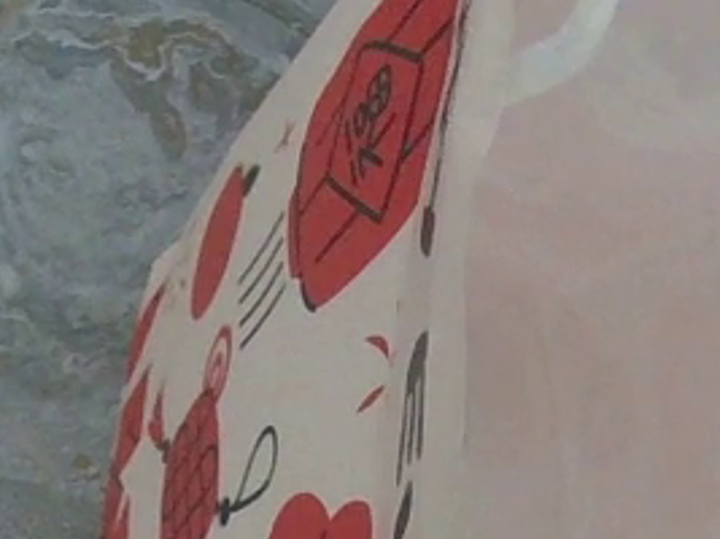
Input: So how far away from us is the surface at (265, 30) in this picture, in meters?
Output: around 0.386 meters
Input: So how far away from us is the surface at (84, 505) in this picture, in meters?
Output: around 0.320 meters
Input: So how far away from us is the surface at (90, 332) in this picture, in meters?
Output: around 0.336 meters
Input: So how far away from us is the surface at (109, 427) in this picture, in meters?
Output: around 0.330 meters
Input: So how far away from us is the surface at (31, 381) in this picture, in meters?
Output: around 0.326 meters
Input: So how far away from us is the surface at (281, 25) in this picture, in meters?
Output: around 0.389 meters
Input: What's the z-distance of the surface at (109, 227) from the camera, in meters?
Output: around 0.348 meters
